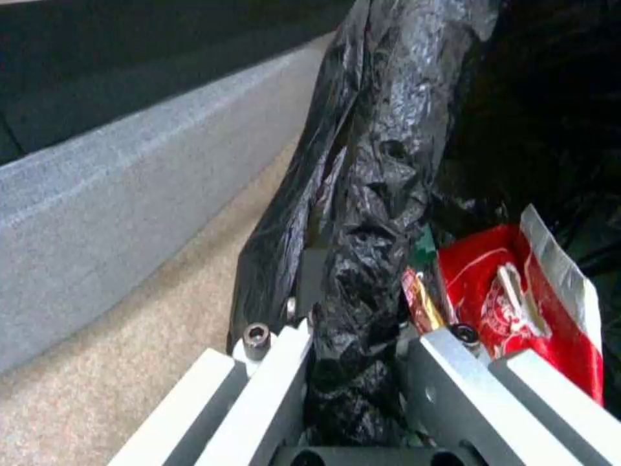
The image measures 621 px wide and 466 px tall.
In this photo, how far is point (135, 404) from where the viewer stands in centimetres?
38.0

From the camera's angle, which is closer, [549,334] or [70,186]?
[549,334]

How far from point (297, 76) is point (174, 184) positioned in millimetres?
242

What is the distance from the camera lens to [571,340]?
18.5 centimetres

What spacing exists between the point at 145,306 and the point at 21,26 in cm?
27.9

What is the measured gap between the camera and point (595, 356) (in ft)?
0.578

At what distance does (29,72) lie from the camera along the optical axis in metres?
0.255

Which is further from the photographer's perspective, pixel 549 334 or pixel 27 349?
pixel 27 349

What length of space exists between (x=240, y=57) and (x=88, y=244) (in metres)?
0.244

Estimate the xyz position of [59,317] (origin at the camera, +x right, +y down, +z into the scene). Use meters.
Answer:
(-0.298, 0.072, 0.367)

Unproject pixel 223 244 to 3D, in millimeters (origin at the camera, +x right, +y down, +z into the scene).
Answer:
(-144, 12, 508)

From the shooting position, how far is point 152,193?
37.5 cm

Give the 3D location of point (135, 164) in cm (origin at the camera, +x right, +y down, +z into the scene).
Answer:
(-18.8, -5.6, 33.4)

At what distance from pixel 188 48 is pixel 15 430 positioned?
369mm

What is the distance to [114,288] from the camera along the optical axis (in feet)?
1.332

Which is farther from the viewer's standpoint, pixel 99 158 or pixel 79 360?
pixel 79 360

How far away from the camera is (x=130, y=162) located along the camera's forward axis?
1.076ft

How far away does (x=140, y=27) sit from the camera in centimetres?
29.4

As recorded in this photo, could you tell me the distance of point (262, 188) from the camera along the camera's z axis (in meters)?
0.580

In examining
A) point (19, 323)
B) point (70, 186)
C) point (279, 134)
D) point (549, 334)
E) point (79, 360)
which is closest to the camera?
point (549, 334)

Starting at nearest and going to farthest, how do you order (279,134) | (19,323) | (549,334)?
(549,334)
(19,323)
(279,134)

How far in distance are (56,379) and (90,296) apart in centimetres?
8.3

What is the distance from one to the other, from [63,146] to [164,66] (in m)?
0.115
